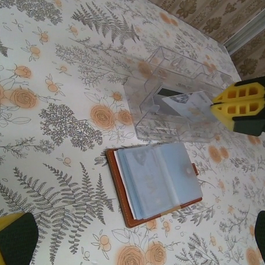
Q: which way to nudge the arm for the card holder at (153, 182), left or right
A: right
Q: What distance along the pointing axis separates the jaws from the card holder at (153, 182)? Measure in centimeters.
A: 18.9
